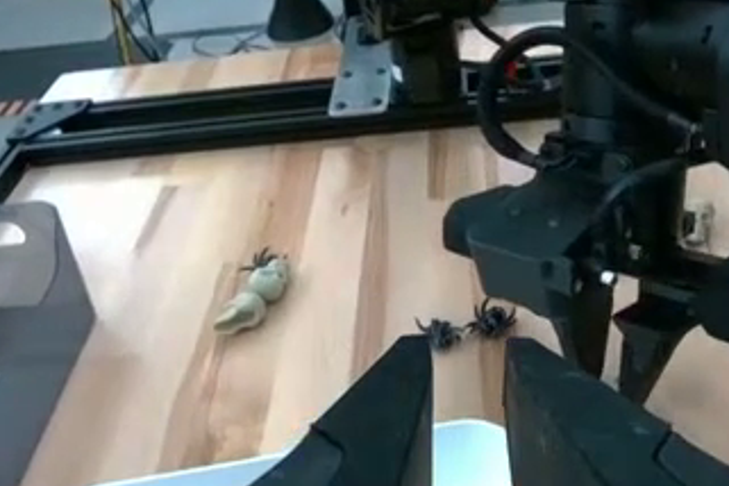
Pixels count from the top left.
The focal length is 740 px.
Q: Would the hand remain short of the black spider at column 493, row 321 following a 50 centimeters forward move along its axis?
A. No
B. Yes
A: A.
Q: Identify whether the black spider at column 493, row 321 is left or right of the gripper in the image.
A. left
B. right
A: B.
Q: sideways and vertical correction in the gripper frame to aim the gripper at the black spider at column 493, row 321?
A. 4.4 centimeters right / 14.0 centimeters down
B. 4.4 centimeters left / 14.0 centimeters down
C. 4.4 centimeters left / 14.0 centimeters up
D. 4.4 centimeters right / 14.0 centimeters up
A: A.
